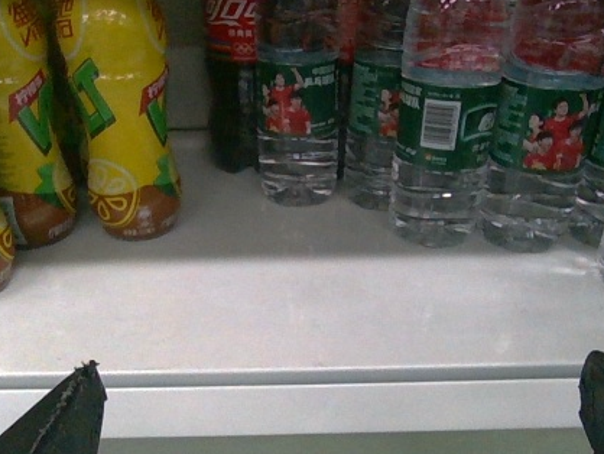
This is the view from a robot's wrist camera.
Prompt: Say the depth of the dark cola bottle at (233, 44). No need to be exact.
Response: 470 mm

Prompt: Between the surface at (367, 365) and the surface at (165, 172), which is further from where the shot was taken?
Response: the surface at (165, 172)

Prompt: Tell me the distance from the viewpoint to the surface at (376, 158). No need to be exact.
Response: 454 mm

Prompt: What's the camera's distance to the surface at (376, 236)? No need to be exact.
Response: 436 mm

Prompt: Report the point-to-point distance between the surface at (90, 13) and the dark cola bottle at (233, 44). No need to be exact.
Response: 146 mm

Prompt: The surface at (298, 405) — depth? No need to be exact.
Response: 302 mm

Prompt: Find the distance between the surface at (441, 370) and the surface at (376, 158). No need to be exact.
Response: 195 mm

